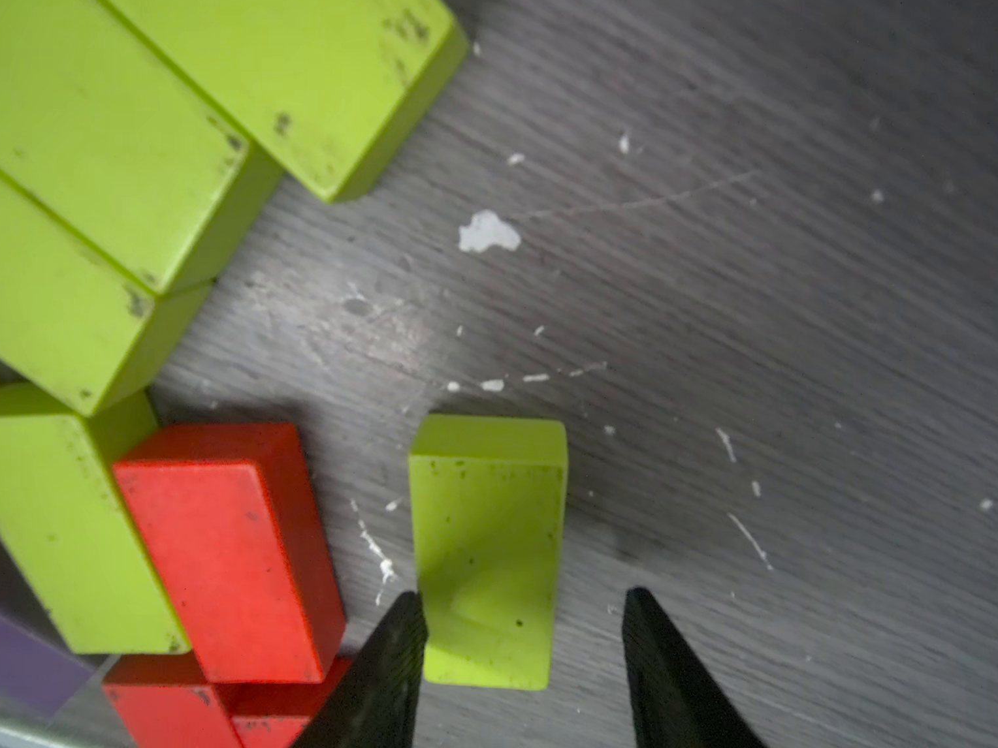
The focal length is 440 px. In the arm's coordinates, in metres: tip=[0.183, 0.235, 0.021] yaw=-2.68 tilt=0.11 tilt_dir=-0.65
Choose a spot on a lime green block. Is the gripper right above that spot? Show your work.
Lime green block: at (487, 540)
Where the gripper would land: (536, 609)
Gap right in the image: about -0.009 m
Gap up in the image: about 0.020 m
Image right, in the arm's axes = (cos(yaw), sin(yaw)) = (cos(-2.68), sin(-2.68)) = (-0.895, -0.445)
Image up, in the arm's axes = (-sin(yaw), cos(yaw)) = (0.445, -0.895)
Move = gap right * image right + gap up * image up = -0.009 * (-0.895, -0.445) + 0.020 * (0.445, -0.895) = (0.017, -0.014) m
Goal = tip + move = (0.183, 0.235) + (0.017, -0.014) = (0.200, 0.221) m
Distance to move = sqrt(0.017^2 + (-0.014)^2) = 0.022 m
Lined up (within 0.02 m)? 0.022 >= 0.02, so no
